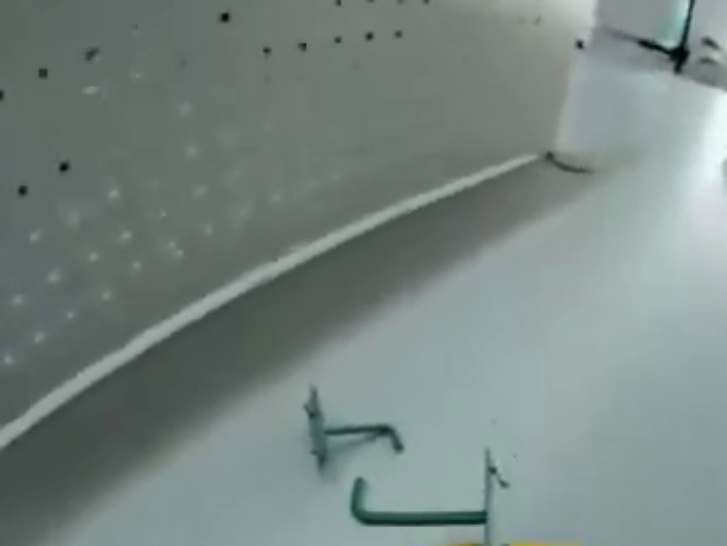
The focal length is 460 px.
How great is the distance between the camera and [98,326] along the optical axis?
25.0 centimetres

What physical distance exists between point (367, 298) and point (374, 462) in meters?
0.121

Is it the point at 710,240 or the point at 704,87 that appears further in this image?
the point at 704,87

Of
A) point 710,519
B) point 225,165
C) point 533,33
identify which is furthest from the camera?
point 533,33

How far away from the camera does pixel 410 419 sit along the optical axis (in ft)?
0.732

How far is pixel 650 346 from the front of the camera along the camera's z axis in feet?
0.818

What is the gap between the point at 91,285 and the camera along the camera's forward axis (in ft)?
0.781

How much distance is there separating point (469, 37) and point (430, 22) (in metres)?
0.049

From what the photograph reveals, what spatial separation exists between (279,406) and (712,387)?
0.854 ft

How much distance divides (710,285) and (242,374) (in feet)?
1.181

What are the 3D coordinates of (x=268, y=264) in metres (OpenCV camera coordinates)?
(-0.068, -0.007, 0.325)

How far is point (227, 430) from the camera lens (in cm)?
22.4

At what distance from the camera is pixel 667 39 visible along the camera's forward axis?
1.607 meters

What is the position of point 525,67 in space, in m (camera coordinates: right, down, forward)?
(0.148, -0.210, 0.407)

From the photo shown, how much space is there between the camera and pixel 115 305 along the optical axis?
0.255 metres

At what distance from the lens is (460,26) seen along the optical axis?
1.084 feet

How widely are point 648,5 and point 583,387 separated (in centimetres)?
505.3

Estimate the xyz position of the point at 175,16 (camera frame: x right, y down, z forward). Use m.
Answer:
(-0.108, -0.135, 0.202)

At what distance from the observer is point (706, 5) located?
3.305 metres

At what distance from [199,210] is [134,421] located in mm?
128

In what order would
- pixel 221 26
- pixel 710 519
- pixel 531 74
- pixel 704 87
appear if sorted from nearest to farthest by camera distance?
pixel 710 519
pixel 221 26
pixel 531 74
pixel 704 87

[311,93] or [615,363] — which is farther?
[311,93]

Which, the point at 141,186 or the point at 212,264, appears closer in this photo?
the point at 141,186
